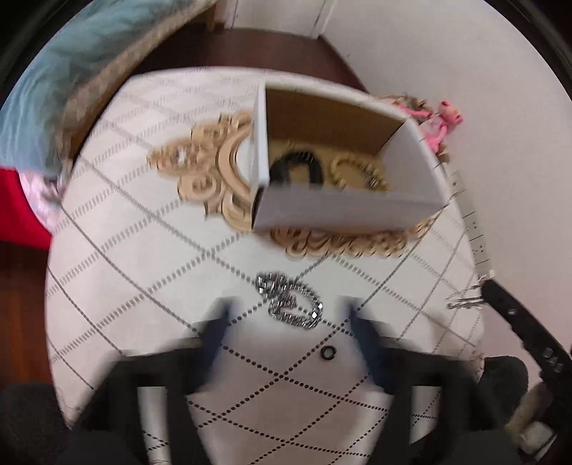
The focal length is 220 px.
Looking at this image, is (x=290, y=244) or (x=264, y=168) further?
(x=290, y=244)

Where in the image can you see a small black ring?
(327, 352)

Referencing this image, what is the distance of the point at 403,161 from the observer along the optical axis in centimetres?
22.0

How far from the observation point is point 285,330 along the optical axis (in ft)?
0.53

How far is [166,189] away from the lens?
175 mm

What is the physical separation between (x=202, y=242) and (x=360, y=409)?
20.6 cm

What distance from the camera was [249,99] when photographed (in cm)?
24.4

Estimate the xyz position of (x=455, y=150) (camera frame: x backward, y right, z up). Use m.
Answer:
(-0.592, 0.633, 0.350)

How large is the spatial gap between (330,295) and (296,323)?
0.126ft

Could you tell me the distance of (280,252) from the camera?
184 mm

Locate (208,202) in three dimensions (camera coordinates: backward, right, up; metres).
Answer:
(-0.182, -0.070, 0.035)

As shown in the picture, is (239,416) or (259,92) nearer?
(239,416)

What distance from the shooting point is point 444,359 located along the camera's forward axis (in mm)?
61

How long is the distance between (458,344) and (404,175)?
0.761 ft

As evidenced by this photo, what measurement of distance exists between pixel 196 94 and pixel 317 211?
238 mm

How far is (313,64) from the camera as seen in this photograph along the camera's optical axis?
1.18m

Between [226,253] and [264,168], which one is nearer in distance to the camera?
[264,168]

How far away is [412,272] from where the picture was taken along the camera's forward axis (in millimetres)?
215

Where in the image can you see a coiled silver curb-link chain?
[291,299]
